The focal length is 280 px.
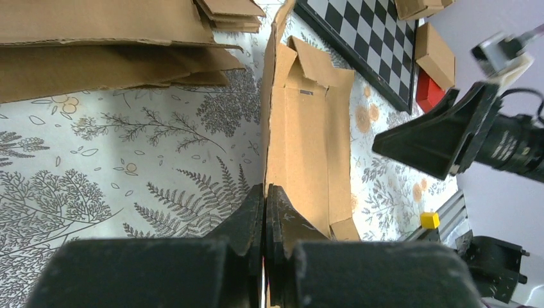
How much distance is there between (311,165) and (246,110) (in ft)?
0.342

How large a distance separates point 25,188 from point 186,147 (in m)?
0.119

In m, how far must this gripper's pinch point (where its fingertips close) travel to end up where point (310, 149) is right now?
0.201

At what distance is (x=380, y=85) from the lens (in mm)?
473

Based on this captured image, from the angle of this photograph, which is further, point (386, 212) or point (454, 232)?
point (454, 232)

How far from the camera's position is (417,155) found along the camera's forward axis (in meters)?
0.296

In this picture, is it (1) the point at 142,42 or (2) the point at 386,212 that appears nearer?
(1) the point at 142,42

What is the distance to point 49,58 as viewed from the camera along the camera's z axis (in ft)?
0.584

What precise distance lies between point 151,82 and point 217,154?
0.350ft

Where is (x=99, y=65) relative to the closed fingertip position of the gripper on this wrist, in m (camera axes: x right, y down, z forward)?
(-0.118, -0.081, 0.038)

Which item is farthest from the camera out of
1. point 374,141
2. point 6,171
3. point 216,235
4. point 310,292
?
point 374,141

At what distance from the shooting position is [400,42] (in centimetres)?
53.4

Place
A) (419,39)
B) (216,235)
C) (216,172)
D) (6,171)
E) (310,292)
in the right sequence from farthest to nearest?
(419,39), (216,172), (6,171), (216,235), (310,292)

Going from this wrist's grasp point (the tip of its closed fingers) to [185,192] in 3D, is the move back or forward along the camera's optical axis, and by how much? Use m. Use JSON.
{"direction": "forward", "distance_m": 0.108}

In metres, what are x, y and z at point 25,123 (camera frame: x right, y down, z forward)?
(-0.173, -0.023, 0.191)

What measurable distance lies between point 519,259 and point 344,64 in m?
0.389

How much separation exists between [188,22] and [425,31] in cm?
52.6

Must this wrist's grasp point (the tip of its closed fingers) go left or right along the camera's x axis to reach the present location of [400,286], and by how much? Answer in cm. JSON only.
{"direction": "right", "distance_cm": 1.6}

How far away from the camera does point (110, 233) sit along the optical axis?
0.709 feet

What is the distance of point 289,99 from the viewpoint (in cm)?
32.0

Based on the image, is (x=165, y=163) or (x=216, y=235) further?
(x=165, y=163)

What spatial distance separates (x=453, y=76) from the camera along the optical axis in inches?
24.36

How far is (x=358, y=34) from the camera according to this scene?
0.440 m

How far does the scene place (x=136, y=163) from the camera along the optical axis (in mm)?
233

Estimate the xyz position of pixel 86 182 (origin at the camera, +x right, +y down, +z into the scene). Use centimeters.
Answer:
(-14.3, 2.0, 20.9)

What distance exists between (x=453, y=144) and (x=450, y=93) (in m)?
0.122

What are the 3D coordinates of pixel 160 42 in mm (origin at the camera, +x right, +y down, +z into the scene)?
(-68, -69, 164)
